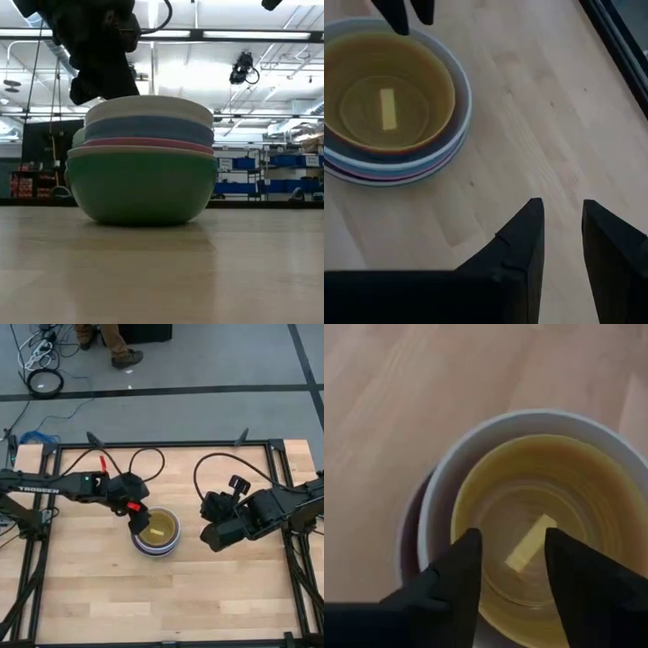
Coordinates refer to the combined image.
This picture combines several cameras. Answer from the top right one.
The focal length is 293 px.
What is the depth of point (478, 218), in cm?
37.1
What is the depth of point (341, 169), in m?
0.276
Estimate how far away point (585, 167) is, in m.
0.448
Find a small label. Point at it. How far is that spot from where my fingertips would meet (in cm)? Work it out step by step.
Where the fingertips would meet: at (559, 212), depth ≈ 10.9 cm
Small label: at (387, 108), depth ≈ 30.8 cm
Ahead = object depth - fingertip depth = 30.8 - 10.9 = 19.9 cm
Right of the fingertips ≈ -16.2 cm
Down from the fingertips ≈ -7.6 cm
Distance = √(ahead² + right² + down²) = √(19.9² + (-16.2)² + (-7.6)²) = 26.8 cm
